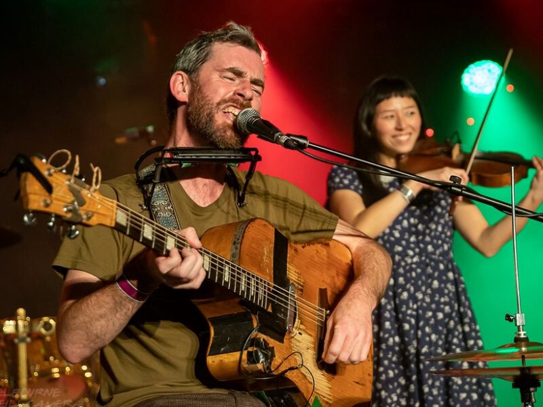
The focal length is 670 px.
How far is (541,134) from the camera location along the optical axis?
507 cm

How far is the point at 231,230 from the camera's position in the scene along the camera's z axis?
2114 millimetres

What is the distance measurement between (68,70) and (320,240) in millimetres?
2429

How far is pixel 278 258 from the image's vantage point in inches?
89.9

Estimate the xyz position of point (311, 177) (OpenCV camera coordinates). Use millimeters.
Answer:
(286, -188, 4843)

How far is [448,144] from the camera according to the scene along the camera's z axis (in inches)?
160

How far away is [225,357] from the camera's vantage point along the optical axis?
201 centimetres

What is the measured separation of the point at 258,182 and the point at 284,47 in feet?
7.95

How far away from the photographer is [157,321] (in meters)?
2.17

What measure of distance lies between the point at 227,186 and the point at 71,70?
2227mm

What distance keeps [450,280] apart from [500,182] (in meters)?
0.84

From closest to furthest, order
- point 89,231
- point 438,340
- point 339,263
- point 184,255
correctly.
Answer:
1. point 184,255
2. point 89,231
3. point 339,263
4. point 438,340

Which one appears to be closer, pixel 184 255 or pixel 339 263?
pixel 184 255

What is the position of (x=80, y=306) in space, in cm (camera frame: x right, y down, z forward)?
(-54, 29, 191)

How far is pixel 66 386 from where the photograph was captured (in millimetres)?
3522

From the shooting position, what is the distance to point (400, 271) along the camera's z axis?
352 centimetres

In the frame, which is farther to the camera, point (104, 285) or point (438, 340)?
point (438, 340)

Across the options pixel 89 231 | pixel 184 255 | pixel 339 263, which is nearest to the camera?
pixel 184 255

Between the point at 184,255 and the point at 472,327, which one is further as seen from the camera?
the point at 472,327

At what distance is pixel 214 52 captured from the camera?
2718 mm

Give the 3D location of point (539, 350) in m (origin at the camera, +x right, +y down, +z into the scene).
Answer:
(0.71, 0.39, 1.77)

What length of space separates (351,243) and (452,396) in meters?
1.07

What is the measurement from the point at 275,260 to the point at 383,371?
4.65ft
